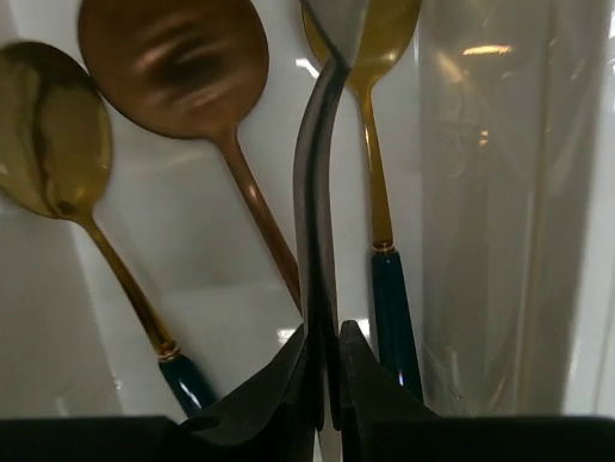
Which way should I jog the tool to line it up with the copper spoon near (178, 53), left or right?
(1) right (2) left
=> 2
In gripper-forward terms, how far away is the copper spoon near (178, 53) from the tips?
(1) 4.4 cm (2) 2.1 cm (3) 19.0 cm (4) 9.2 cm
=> 1
